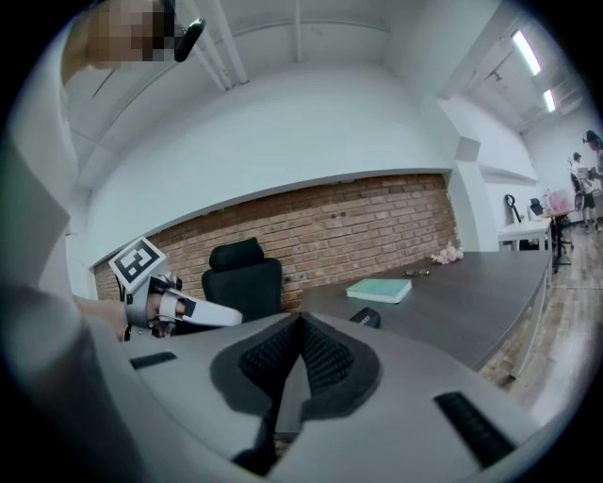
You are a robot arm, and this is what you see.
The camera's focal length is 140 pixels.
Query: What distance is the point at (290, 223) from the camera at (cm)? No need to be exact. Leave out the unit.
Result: 94
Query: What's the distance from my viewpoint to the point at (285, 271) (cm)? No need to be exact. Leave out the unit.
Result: 92
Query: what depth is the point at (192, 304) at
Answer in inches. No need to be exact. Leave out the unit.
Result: 5
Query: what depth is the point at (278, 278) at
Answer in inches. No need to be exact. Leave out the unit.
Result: 32
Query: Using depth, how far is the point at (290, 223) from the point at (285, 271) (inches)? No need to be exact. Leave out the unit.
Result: 13
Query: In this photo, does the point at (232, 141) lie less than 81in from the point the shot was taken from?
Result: Yes
